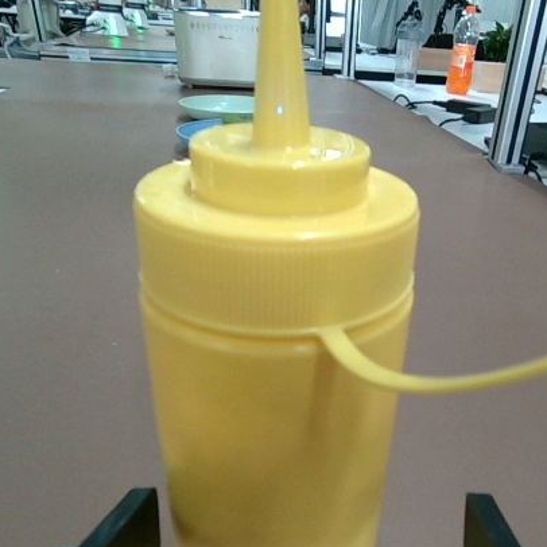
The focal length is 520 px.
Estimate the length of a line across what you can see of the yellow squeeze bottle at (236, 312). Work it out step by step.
Actual size ≈ 5.6 cm
Opposite edges: (143, 312), (408, 312)
Size in the image = 408 - 143 = 265 px
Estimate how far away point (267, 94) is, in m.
0.10
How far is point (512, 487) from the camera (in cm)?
26.1
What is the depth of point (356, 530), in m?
0.14
